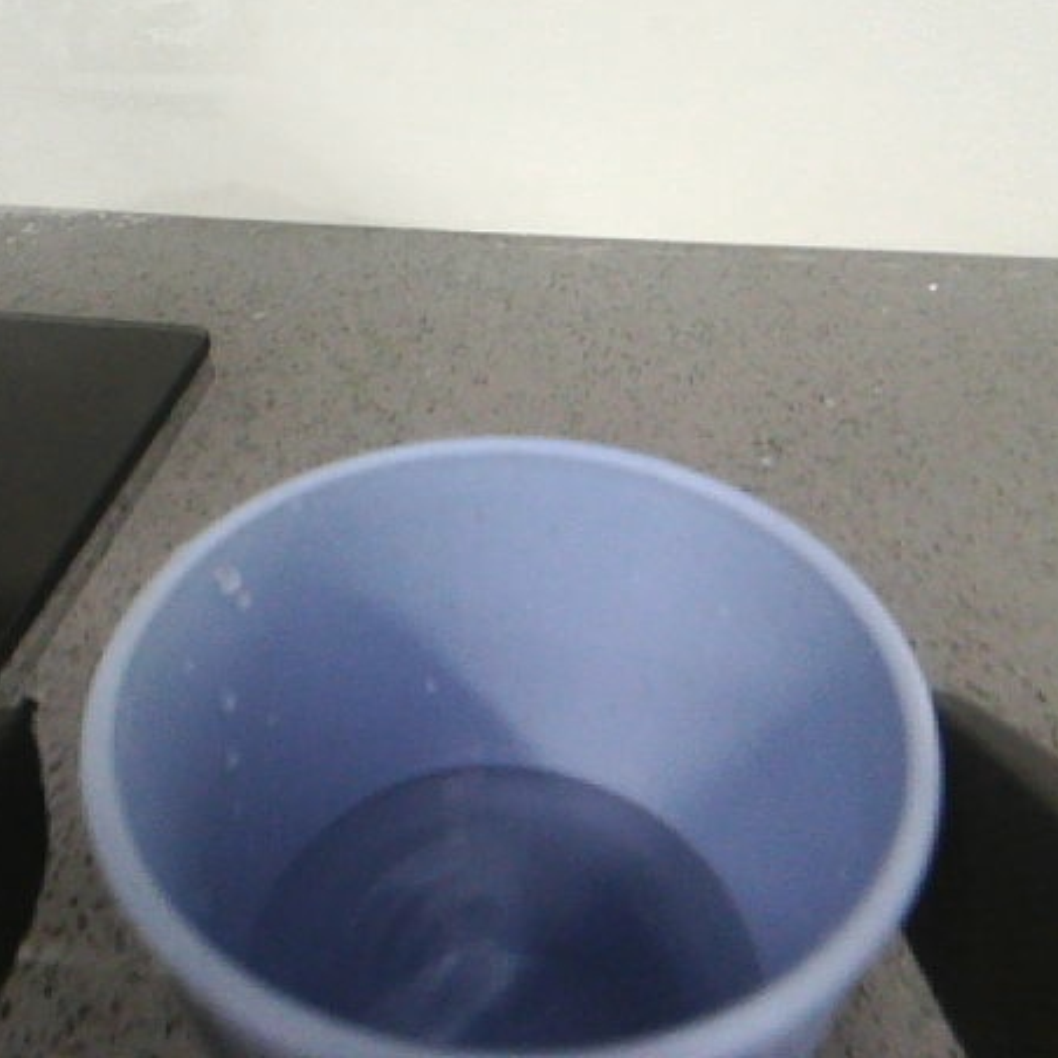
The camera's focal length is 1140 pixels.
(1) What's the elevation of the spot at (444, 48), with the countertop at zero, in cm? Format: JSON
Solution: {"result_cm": 7.0}
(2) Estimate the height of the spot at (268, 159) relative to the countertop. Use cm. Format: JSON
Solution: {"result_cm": 2.6}
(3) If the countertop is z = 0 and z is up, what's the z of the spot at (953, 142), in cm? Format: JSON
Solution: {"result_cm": 4.4}
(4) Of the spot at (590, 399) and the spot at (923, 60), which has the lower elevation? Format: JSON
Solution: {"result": "spot at (590, 399)"}
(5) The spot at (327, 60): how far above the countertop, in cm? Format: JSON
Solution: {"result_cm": 6.5}
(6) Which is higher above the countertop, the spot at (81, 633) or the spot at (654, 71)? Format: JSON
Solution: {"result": "spot at (654, 71)"}
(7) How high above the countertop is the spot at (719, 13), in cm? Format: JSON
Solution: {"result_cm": 8.5}
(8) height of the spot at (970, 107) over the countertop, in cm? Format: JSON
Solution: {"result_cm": 5.7}
